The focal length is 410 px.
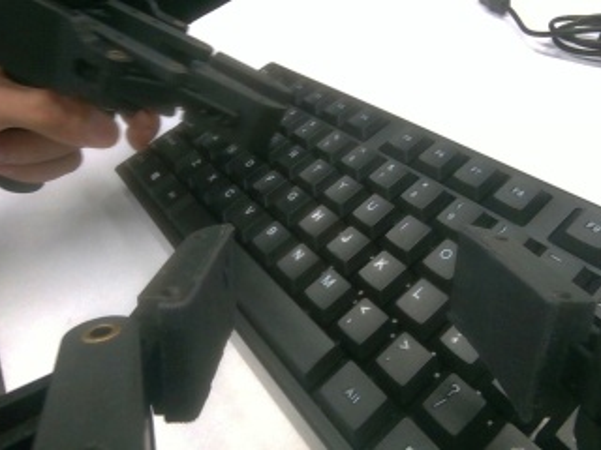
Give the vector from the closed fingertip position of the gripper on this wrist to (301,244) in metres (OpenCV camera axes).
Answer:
(-0.010, 0.002, 0.058)

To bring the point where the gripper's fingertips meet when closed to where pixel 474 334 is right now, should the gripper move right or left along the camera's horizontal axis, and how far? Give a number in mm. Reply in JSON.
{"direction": "right", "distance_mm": 26}

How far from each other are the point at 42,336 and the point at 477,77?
0.279 metres

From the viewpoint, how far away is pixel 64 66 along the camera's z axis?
0.481ft

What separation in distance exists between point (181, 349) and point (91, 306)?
164mm

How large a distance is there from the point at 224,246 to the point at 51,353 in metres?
0.155

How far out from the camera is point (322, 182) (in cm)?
19.0

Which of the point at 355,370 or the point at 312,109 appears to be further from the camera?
the point at 312,109

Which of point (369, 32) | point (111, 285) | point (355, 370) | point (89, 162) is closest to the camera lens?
point (355, 370)

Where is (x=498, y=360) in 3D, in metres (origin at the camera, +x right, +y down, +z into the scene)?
(0.038, 0.026, 0.078)

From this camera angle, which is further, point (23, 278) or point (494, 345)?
point (23, 278)

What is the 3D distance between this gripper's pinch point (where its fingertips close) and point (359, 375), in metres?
0.046

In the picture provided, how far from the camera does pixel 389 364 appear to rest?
0.423 feet

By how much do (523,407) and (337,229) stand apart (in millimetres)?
108

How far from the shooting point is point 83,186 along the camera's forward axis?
0.276 m

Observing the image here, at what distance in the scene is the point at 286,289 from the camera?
0.165 m

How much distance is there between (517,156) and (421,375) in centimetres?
12.9

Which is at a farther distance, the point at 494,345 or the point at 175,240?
the point at 175,240

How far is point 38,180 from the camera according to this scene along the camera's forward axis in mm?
220

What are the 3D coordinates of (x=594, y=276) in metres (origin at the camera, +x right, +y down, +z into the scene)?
(0.096, 0.017, 0.130)

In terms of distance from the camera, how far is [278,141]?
0.715 ft

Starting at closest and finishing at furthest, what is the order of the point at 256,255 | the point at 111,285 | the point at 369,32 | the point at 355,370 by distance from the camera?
the point at 355,370 → the point at 256,255 → the point at 111,285 → the point at 369,32

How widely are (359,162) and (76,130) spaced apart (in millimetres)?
128

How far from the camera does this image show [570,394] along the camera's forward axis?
6.8cm

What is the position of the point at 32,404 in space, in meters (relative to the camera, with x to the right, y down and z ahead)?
(-0.040, 0.027, 0.061)

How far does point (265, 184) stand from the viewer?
0.199 metres

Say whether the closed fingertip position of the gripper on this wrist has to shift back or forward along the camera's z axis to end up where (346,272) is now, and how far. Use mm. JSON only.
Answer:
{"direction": "forward", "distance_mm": 46}
